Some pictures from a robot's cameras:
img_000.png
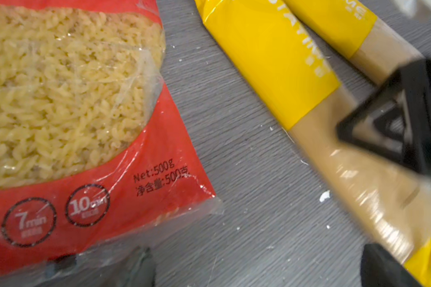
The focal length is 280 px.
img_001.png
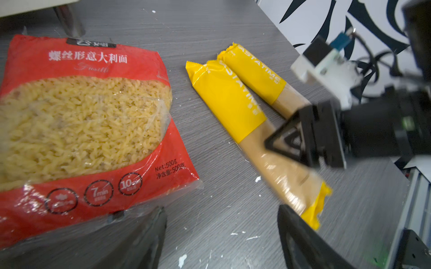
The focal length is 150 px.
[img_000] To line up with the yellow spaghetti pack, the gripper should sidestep right.
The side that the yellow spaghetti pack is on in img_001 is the right.
